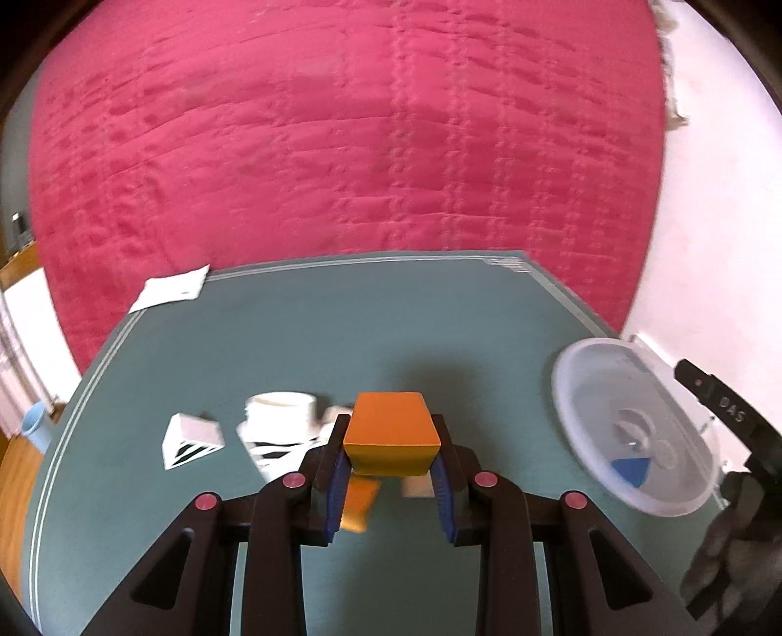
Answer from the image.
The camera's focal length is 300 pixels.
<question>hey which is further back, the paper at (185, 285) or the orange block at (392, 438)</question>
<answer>the paper</answer>
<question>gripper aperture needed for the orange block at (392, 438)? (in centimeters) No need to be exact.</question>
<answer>3 cm</answer>
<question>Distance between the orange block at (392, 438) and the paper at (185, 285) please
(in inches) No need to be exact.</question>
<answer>20 in</answer>
